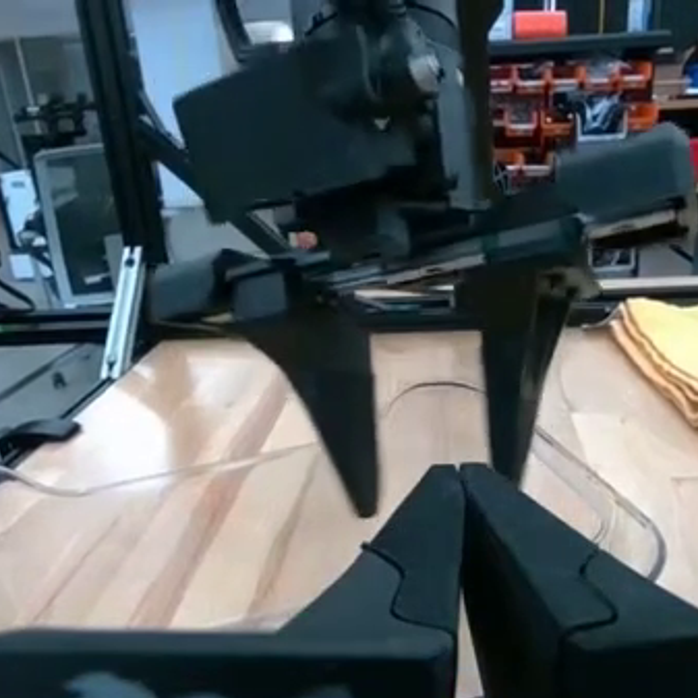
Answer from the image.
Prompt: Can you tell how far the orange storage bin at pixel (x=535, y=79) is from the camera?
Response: 187.1 cm

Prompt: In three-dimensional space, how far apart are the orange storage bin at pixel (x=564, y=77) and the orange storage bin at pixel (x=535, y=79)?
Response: 8.1 cm

